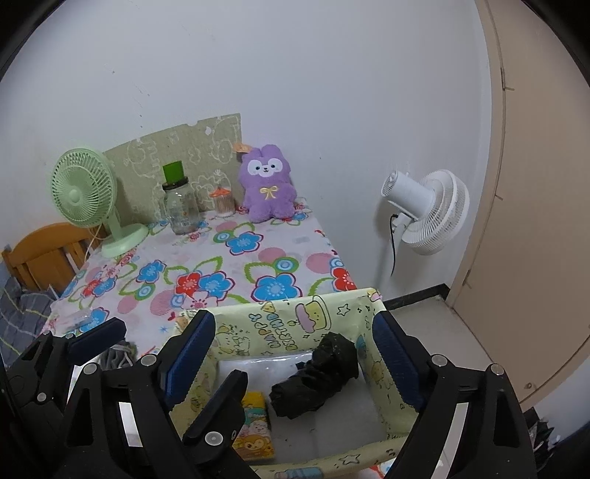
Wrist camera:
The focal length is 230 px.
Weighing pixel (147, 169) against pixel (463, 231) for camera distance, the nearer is pixel (147, 169).
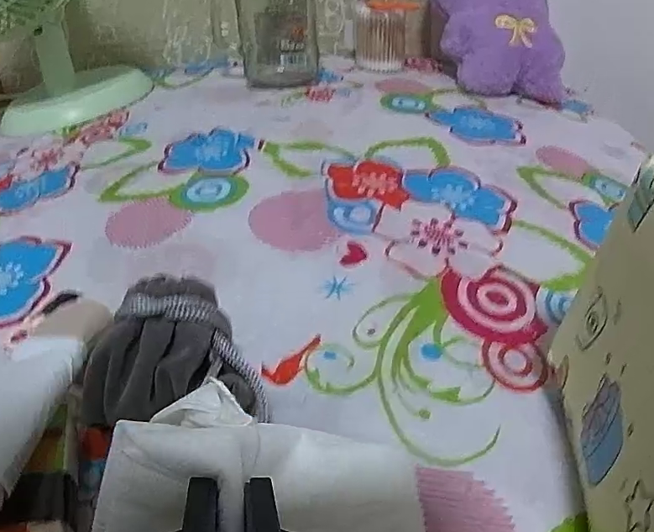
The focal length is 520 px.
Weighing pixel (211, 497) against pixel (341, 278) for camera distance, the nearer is pixel (211, 497).
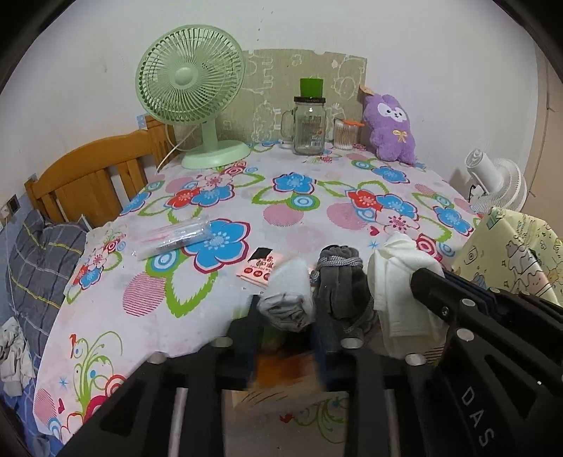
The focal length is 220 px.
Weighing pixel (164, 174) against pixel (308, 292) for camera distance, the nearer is pixel (308, 292).
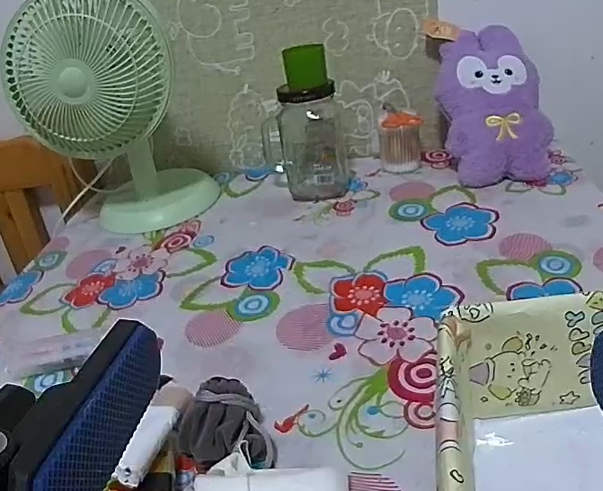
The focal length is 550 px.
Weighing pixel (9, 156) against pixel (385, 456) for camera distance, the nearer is pixel (385, 456).
